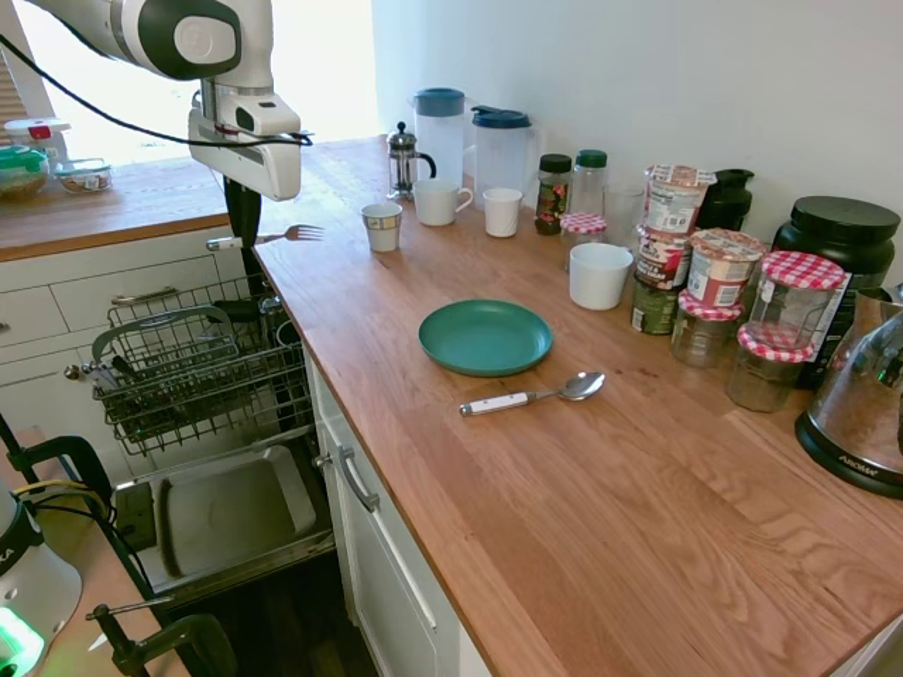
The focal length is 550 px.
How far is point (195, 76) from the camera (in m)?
0.595
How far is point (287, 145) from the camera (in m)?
0.671
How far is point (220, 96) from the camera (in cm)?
65.0
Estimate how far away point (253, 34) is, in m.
0.627
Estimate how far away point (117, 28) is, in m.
0.557
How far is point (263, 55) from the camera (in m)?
0.651
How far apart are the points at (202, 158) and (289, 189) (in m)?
0.167
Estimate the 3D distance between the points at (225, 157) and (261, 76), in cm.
12.2
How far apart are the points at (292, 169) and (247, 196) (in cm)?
9.5
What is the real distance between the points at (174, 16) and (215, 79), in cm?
11.5
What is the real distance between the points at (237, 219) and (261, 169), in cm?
11.7
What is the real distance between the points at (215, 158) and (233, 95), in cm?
11.7
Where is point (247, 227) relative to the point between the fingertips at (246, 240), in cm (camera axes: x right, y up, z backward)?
1.1, 1.3, 2.5
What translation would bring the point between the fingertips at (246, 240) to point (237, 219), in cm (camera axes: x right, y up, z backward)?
-0.4, 2.6, 2.2
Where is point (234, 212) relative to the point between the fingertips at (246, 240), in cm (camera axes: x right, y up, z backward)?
-0.6, 3.5, 2.7
